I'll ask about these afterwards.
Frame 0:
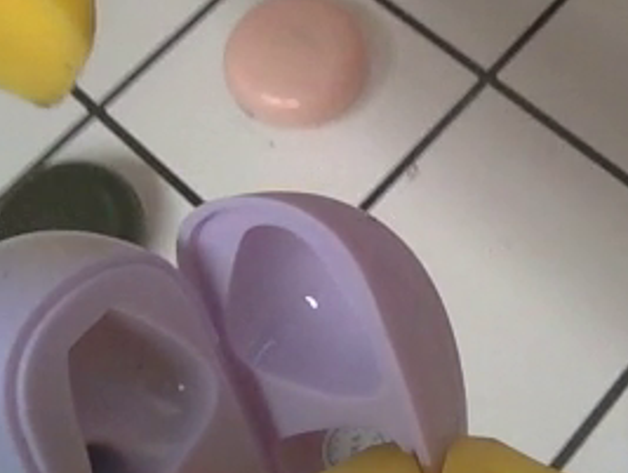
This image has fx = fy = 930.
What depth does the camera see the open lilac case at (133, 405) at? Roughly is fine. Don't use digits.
eighty-five millimetres
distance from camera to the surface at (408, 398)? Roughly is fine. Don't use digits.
eighty-three millimetres
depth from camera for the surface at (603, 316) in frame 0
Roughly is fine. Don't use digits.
two hundred eighty-eight millimetres
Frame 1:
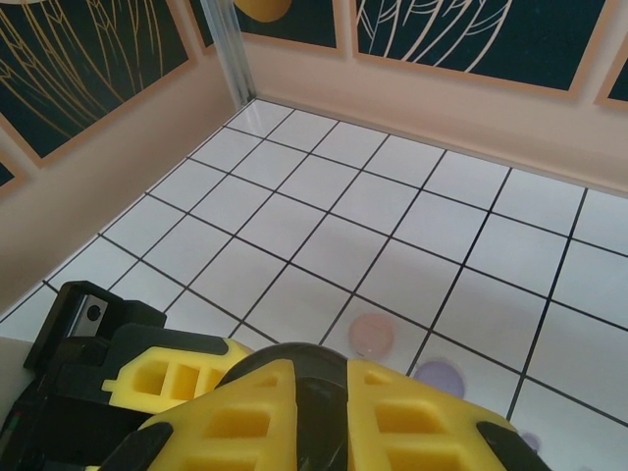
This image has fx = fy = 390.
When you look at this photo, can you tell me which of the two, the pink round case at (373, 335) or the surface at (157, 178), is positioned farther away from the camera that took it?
the surface at (157, 178)
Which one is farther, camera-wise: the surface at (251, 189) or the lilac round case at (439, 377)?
the surface at (251, 189)
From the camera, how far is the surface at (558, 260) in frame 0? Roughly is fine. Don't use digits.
two hundred ninety-six millimetres
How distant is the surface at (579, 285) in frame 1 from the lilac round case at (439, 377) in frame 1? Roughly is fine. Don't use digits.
two hundred ten millimetres
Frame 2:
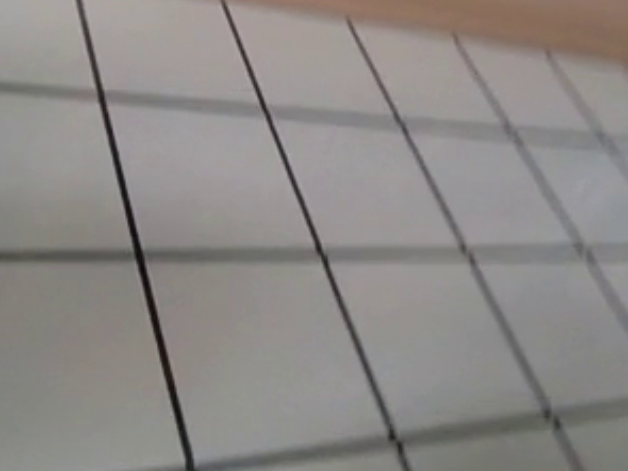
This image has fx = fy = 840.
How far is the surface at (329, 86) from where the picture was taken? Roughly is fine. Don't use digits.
five hundred twenty-nine millimetres
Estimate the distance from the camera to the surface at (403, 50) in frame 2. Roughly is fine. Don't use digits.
five hundred ninety-eight millimetres
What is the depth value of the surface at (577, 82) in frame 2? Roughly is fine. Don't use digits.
six hundred ninety-three millimetres
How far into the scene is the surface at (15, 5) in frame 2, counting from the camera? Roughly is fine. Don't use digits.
four hundred forty-one millimetres
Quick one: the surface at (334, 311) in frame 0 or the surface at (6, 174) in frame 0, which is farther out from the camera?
the surface at (6, 174) in frame 0
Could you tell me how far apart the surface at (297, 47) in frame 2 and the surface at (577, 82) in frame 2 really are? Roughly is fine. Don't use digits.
two hundred seventy-four millimetres
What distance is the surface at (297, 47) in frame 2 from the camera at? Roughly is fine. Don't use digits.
five hundred forty millimetres
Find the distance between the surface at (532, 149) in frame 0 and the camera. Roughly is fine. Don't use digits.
three hundred ten millimetres
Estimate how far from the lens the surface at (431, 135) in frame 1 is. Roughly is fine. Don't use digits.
six hundred forty-nine millimetres
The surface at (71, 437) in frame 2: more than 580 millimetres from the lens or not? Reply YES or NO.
NO
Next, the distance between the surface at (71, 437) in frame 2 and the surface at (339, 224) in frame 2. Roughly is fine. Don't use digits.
one hundred ninety-two millimetres
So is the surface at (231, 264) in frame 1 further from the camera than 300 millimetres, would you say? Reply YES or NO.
YES
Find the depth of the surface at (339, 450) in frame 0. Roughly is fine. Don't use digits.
ninety-three millimetres
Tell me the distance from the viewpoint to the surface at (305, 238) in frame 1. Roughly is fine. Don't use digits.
five hundred forty-five millimetres
